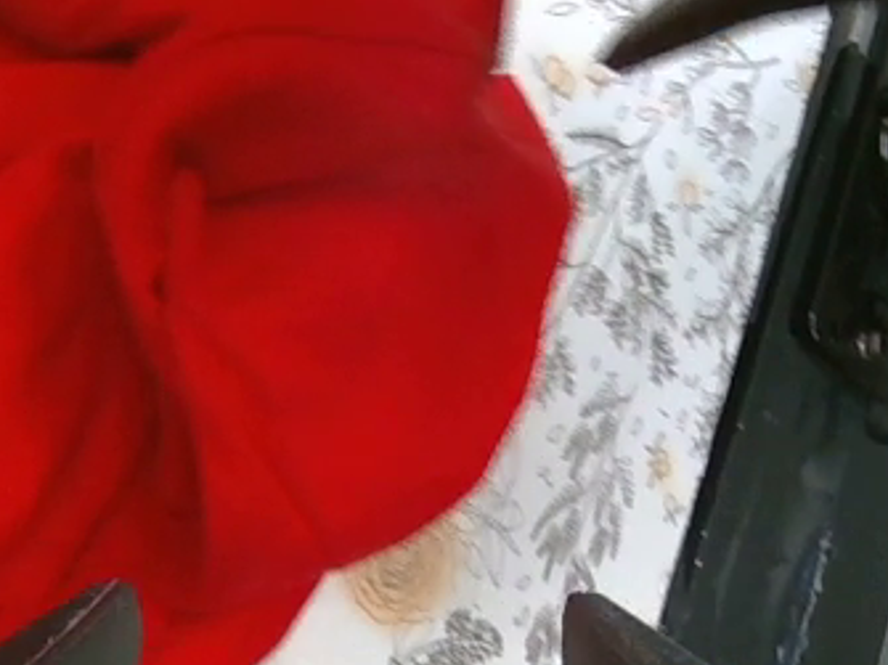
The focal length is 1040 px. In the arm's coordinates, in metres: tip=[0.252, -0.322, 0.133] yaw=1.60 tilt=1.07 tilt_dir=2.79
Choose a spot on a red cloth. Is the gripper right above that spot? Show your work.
Red cloth: at (38, 218)
Spot straight below the gripper: (85, 591)
Gap right in the image ≈ -0.025 m
Gap up in the image ≈ 0.073 m
Image right, in the arm's axes = (cos(yaw), sin(yaw)) = (cos(1.60), sin(1.60)) = (-0.029, 1.000)
Image up, in the arm's axes = (-sin(yaw), cos(yaw)) = (-1.000, -0.029)
Move = gap right * image right + gap up * image up = -0.025 * (-0.029, 1.000) + 0.073 * (-1.000, -0.029) = (-0.072, -0.027) m
Target = tip + move = (0.252, -0.322) + (-0.072, -0.027) = (0.180, -0.349) m
Distance to move = sqrt((-0.072)^2 + (-0.027)^2) = 0.077 m
Lined up (within 0.02 m)? 0.077 >= 0.02, so no
